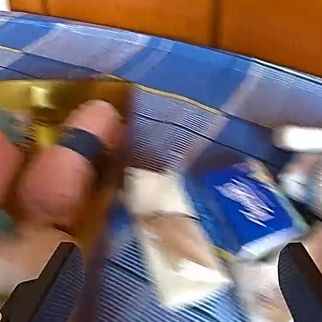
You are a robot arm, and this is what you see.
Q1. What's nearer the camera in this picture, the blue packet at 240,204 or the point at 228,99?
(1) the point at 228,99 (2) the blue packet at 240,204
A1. (2) the blue packet at 240,204

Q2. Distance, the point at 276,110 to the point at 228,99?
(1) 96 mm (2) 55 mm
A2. (2) 55 mm

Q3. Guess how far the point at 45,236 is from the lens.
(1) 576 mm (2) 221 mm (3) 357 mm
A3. (2) 221 mm

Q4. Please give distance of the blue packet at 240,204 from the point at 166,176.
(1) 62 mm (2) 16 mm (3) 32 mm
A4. (1) 62 mm

